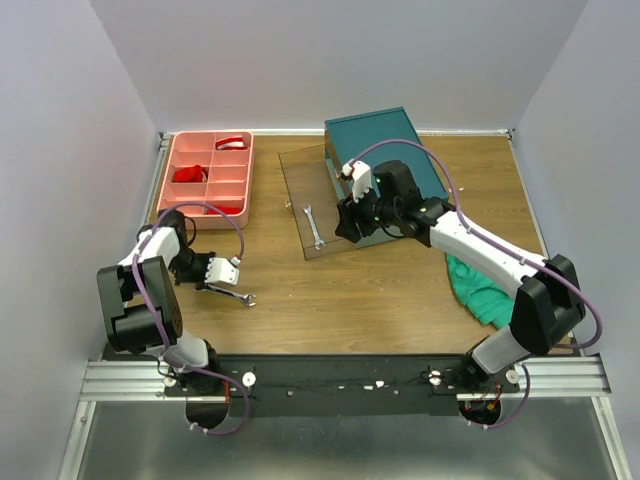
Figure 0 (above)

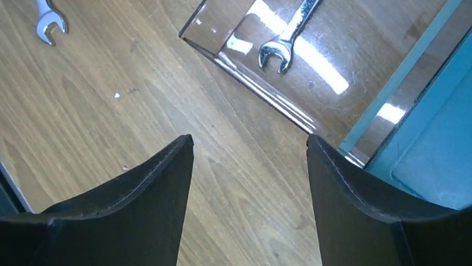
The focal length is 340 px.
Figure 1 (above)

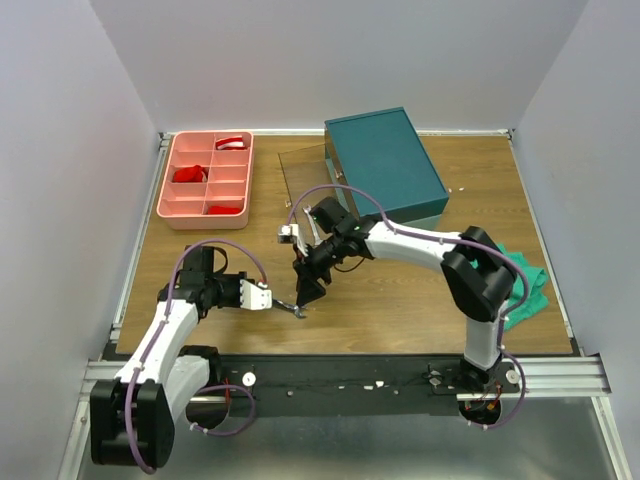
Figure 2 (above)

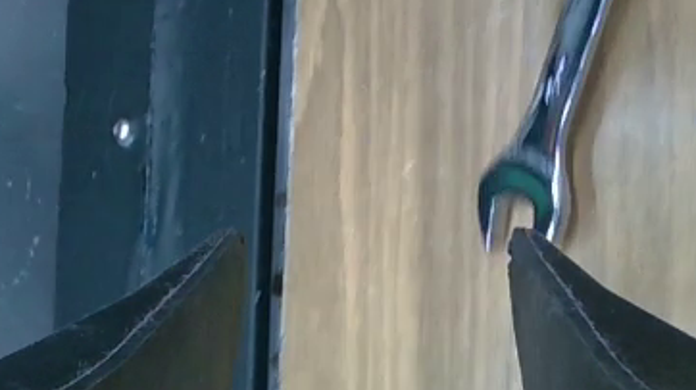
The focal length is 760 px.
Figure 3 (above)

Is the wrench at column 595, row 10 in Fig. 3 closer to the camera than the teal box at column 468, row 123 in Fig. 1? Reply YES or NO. NO
